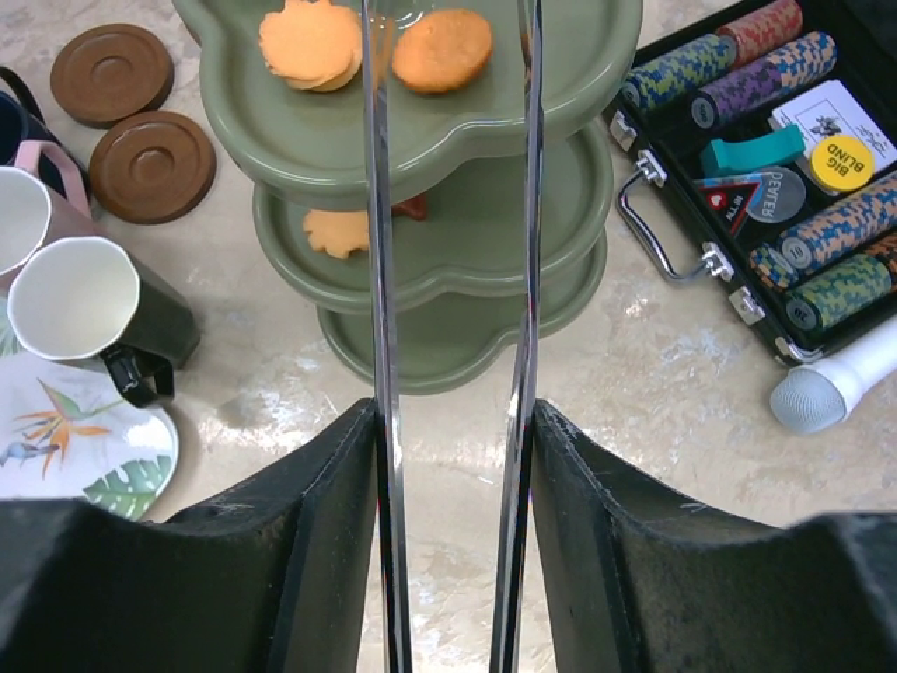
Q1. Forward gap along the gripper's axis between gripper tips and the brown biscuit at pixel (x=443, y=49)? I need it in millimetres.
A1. 146mm

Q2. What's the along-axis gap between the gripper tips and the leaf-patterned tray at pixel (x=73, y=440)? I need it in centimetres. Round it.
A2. 13cm

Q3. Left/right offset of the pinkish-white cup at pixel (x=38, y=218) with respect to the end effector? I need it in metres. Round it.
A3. 0.30m left

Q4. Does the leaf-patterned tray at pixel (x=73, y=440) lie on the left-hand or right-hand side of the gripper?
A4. Left

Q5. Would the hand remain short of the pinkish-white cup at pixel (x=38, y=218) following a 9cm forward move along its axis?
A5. Yes

